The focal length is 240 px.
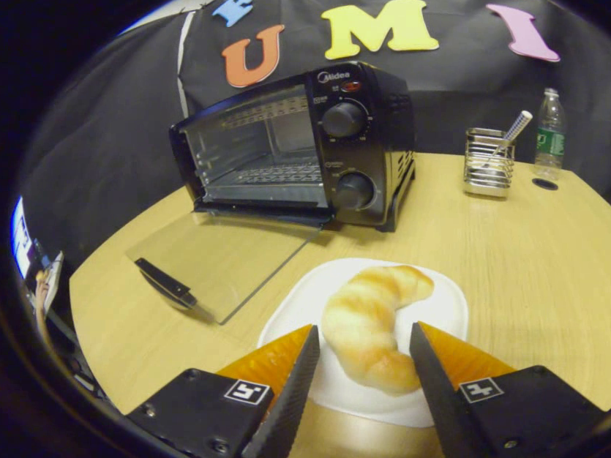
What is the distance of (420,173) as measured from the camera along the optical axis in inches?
15.31

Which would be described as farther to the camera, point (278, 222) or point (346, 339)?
point (278, 222)

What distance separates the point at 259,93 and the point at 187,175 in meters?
0.223

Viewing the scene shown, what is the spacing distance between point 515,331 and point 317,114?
0.261 m

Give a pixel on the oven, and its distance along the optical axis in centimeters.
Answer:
(301, 144), 47.6 centimeters

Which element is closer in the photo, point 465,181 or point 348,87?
point 348,87

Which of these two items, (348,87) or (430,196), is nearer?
(348,87)

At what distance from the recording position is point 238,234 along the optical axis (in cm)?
33.4

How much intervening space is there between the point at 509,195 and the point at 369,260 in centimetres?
26.4

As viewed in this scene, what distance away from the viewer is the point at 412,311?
0.147 m

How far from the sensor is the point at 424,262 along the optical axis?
19.5cm

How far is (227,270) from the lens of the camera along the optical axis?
10.34 inches

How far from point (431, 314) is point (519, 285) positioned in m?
0.093

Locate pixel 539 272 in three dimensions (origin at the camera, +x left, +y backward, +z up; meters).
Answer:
(-0.210, -0.132, -0.045)

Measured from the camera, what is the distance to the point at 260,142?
478 millimetres

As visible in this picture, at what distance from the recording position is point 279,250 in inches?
10.71

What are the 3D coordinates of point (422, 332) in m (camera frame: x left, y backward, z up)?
(-0.063, -0.109, -0.067)

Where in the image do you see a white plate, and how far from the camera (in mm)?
[436,312], 139 mm

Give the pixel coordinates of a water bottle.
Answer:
(549, 134)

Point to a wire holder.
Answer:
(487, 162)

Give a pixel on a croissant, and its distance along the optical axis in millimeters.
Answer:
(366, 320), 118 millimeters

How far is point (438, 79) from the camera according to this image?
0.448 meters
